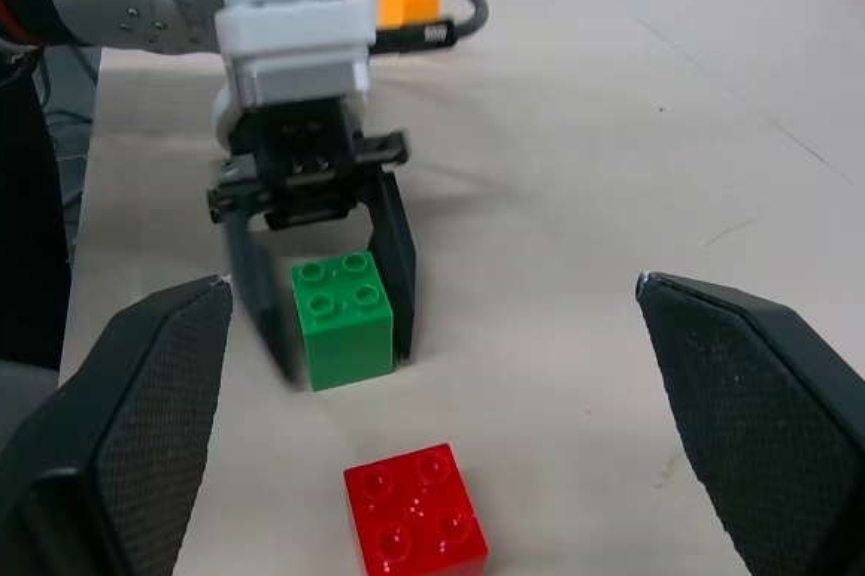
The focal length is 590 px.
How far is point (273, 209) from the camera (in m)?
0.234
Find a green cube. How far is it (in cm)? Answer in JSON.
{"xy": [346, 315], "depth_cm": 19.5}
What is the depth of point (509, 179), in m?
0.294
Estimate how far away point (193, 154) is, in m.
0.320
